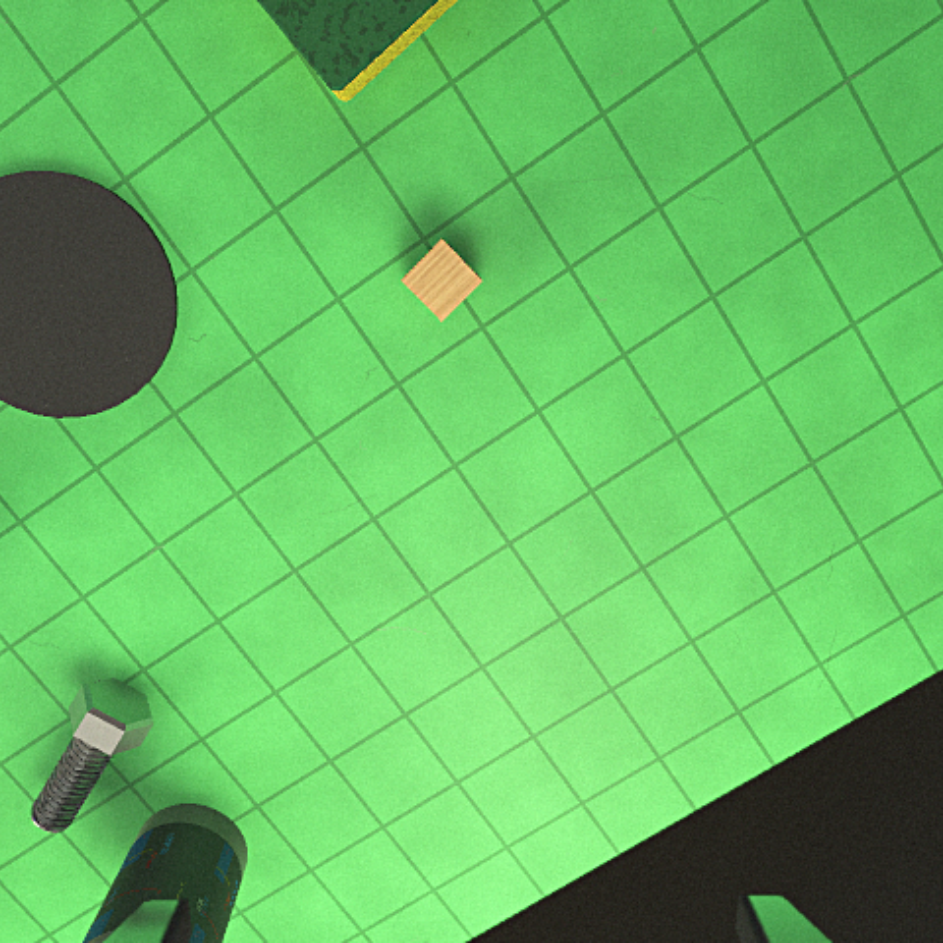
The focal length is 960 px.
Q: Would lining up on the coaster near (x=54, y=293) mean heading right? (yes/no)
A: no
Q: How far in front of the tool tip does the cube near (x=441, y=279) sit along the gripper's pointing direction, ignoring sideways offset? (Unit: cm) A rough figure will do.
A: 26
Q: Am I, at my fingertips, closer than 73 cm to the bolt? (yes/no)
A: yes
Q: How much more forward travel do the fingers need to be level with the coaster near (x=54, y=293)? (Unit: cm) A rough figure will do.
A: 28
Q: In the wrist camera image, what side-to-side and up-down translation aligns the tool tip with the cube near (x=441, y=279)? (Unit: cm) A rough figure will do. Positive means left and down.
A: 1, -7
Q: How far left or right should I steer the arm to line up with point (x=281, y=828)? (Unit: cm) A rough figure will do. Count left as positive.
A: 9
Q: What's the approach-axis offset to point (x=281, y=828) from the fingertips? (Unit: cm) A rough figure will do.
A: 27
